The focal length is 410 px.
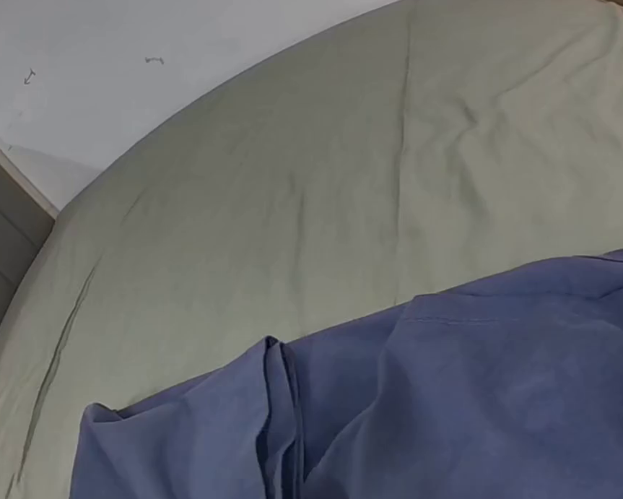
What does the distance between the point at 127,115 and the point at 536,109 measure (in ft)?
3.60

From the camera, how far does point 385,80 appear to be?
20.25 inches

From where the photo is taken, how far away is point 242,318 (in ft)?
1.03

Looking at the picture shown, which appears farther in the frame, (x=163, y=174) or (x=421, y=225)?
(x=163, y=174)

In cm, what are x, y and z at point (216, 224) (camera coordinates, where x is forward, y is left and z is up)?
(45.0, 10.5, 3.0)

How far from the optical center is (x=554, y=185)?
0.25 metres

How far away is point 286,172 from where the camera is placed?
446 millimetres

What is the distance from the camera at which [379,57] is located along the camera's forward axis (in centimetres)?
60.1

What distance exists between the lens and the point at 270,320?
296 mm

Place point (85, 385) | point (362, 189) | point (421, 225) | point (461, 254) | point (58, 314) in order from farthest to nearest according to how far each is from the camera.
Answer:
point (58, 314)
point (85, 385)
point (362, 189)
point (421, 225)
point (461, 254)

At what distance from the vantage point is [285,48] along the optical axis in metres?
0.99

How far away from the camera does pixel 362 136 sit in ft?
1.38

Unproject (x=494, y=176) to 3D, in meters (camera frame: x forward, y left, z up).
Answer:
(0.285, -0.133, 0.059)

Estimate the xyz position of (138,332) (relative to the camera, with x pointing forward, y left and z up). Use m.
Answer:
(0.393, 0.178, -0.074)

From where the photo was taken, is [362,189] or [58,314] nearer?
[362,189]

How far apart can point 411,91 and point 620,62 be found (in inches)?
9.34

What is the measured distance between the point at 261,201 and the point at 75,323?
31.8cm

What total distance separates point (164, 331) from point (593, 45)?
0.56 meters

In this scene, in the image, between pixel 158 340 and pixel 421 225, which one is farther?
pixel 158 340

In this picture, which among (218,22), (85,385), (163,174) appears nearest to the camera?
(85,385)

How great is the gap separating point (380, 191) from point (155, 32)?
37.44 inches

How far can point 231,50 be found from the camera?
1017mm

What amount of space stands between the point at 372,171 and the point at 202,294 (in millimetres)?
187
